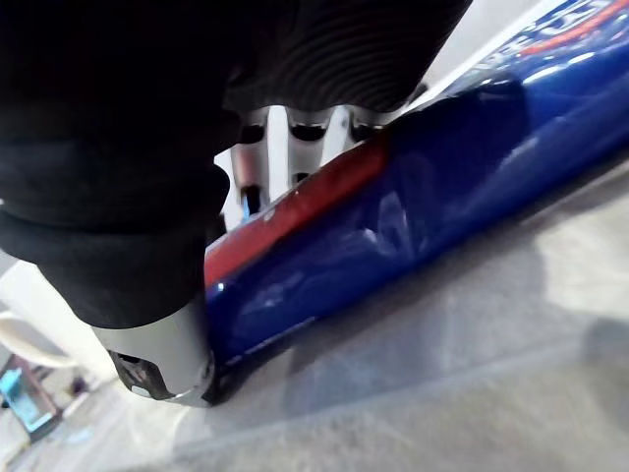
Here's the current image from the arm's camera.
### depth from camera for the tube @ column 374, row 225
about 0.085m

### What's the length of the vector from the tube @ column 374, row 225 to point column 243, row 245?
about 0.044m

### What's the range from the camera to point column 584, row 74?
about 0.068m

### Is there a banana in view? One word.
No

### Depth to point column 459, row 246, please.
about 0.087m

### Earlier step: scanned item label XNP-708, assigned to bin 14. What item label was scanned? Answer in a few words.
XNP-708

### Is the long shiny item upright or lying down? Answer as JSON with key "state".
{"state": "lying down"}

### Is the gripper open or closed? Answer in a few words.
Can't tell from this view

